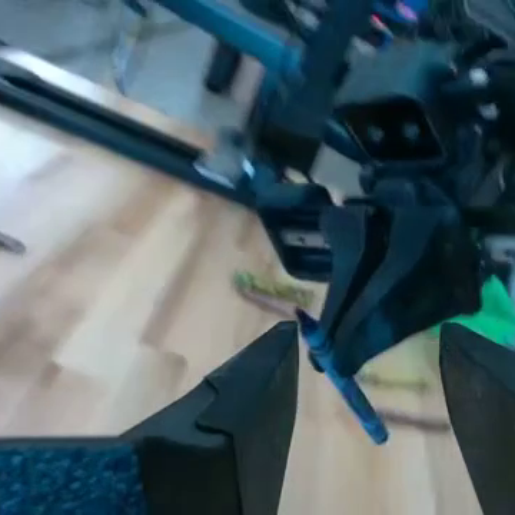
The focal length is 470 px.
What's the left-right separation from the fingertips to the blue crayon at 319,345 (millimeters)? No need to be exact. Format: JSON Positive means right. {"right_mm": -14}
Still short of the blue crayon at 319,345 after the jaws advance 100 mm straight ahead? Format: JSON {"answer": false}
What's the gripper-frame vertical offset between the gripper's line and the blue crayon at 319,345 (millimeters)? No need to be exact. Format: JSON Use signs: + is down. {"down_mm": 37}
